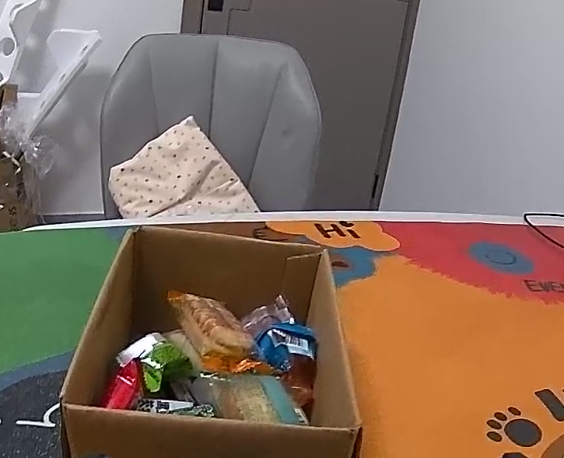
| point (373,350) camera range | 52 centimeters. |
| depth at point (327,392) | 36 centimeters. |
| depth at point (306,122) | 123 centimeters. |
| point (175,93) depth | 125 centimeters. |
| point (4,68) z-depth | 175 centimeters. |
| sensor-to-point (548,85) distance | 145 centimeters. |
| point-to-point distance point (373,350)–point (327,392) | 17 centimeters. |
